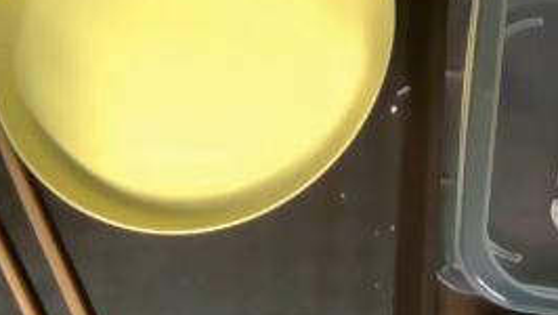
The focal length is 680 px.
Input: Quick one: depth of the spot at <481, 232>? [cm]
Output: 21.0cm.
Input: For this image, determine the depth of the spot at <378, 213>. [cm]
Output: 30.6cm.
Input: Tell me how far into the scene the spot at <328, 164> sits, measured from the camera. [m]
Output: 0.290m.
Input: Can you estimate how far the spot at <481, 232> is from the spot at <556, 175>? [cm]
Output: 10.4cm.
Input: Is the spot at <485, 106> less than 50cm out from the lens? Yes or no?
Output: Yes.
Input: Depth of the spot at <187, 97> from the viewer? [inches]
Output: 12.5in.
